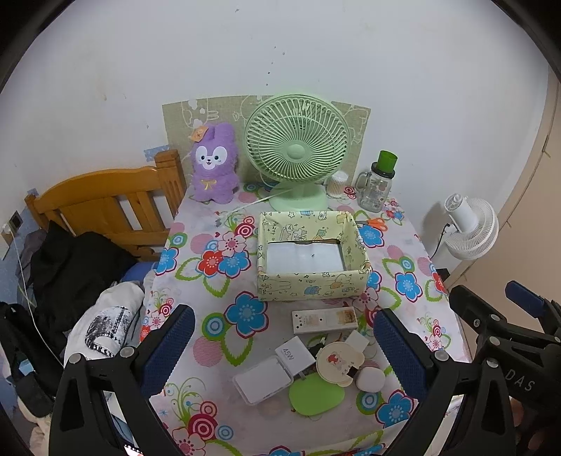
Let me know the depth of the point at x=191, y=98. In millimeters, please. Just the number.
444

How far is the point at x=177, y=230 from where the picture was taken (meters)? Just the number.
0.522

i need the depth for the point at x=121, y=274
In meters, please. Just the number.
0.705

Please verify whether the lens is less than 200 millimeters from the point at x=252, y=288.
no

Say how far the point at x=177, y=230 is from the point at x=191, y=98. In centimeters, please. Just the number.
36.9

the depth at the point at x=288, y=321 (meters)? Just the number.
0.387

